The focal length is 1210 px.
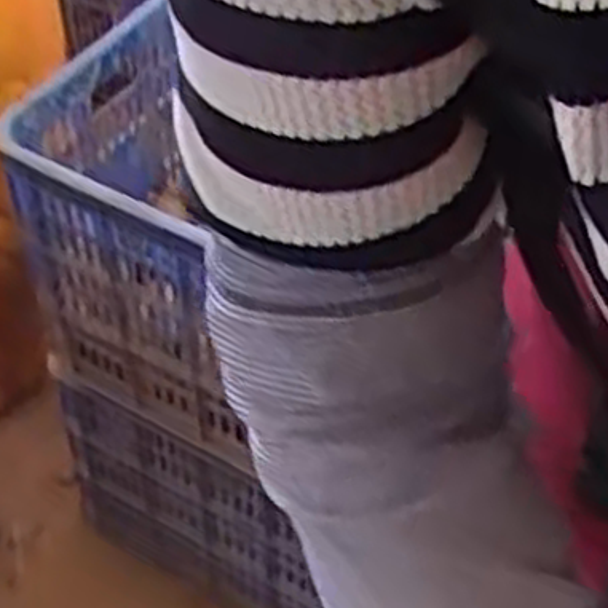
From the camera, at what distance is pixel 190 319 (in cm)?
108.6

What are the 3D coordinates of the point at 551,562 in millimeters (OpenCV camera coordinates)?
(82, 86, 402)

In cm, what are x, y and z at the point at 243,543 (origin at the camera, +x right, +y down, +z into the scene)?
(-6.7, 26.6, 132.5)

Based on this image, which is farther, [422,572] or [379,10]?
[422,572]

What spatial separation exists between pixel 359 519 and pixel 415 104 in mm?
136

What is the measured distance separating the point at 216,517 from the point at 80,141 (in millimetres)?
434

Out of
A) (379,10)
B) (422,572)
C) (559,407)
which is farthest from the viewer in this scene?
(559,407)

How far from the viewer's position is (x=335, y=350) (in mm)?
368

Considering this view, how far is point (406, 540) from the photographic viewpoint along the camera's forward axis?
0.38 metres

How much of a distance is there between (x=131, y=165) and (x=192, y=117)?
0.95m

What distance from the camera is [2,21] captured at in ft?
4.97

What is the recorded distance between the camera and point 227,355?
400 millimetres

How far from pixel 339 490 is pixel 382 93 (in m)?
0.13

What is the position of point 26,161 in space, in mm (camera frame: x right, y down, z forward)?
(-244, -125, 1061)

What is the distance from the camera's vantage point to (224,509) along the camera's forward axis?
1302 millimetres

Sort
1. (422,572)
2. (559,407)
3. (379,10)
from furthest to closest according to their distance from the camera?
1. (559,407)
2. (422,572)
3. (379,10)

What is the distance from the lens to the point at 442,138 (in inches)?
13.21

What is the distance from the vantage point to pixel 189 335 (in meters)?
1.10

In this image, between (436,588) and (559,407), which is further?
(559,407)

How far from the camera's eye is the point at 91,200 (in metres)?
1.01

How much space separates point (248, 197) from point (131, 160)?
0.96m

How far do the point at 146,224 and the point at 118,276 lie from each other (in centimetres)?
11.6

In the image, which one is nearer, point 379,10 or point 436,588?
point 379,10
